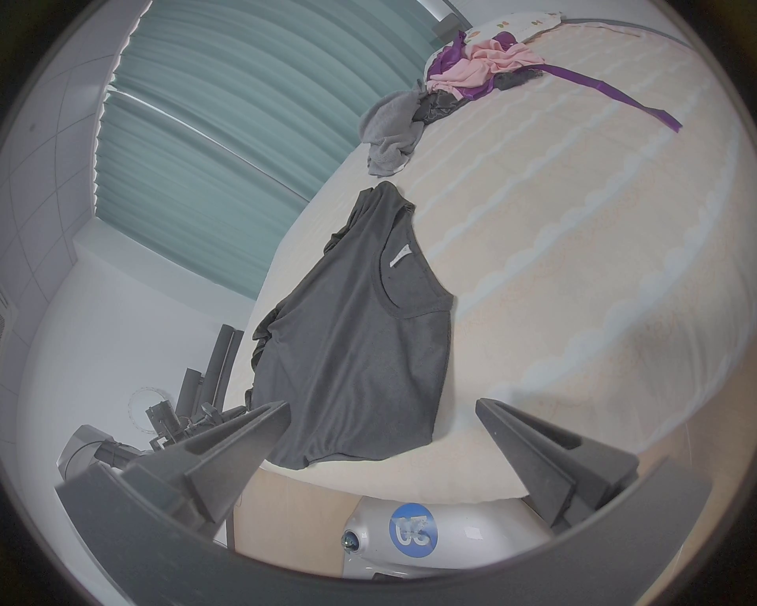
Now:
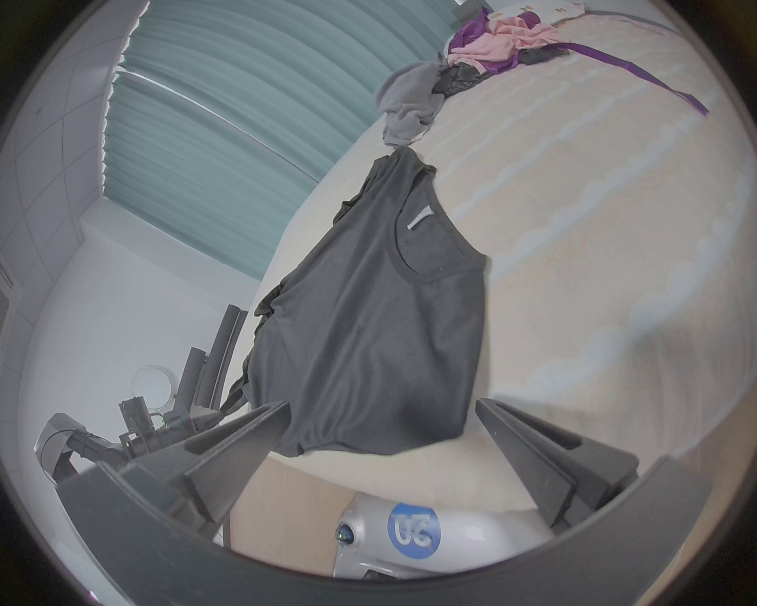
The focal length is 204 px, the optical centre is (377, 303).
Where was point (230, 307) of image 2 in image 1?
[224, 326]
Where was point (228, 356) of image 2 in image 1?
[225, 377]
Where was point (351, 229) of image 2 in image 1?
[341, 260]
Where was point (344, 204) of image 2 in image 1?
[333, 236]
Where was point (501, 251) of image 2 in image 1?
[465, 291]
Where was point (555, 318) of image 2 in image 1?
[503, 350]
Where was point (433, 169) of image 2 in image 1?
[412, 207]
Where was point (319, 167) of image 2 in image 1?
[308, 186]
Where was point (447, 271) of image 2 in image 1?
[422, 308]
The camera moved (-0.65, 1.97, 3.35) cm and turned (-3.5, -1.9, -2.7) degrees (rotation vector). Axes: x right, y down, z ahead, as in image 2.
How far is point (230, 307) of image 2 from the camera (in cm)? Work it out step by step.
In image 1: (224, 326)
Lens distortion: too large to triangulate
Depth by eye ≈ 214.5 cm
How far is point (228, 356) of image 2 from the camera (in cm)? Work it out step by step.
In image 1: (225, 377)
Lens distortion: too large to triangulate
Depth by eye ≈ 192.4 cm
